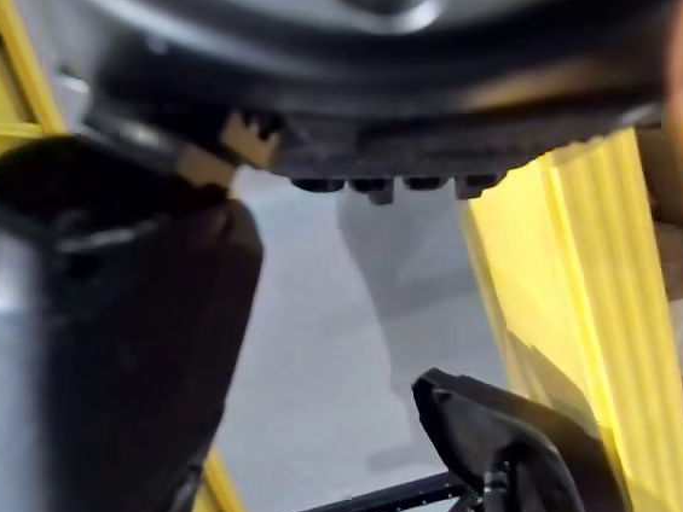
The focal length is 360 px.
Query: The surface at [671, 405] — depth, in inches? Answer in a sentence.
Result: The range from the camera to the surface at [671, 405] is 8.2 in.
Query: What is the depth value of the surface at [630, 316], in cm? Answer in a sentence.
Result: The camera is separated from the surface at [630, 316] by 20.0 cm.
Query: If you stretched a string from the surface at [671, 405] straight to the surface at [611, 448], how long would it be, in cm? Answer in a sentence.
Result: The actual distance between the surface at [671, 405] and the surface at [611, 448] is close to 4.6 cm.
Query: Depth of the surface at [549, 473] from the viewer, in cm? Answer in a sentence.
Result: In camera coordinates, the surface at [549, 473] has a depth of 26.4 cm.
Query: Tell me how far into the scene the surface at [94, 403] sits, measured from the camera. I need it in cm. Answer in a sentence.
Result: The camera sees the surface at [94, 403] at a depth of 4.6 cm.
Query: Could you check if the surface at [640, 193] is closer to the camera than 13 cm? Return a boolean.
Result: false
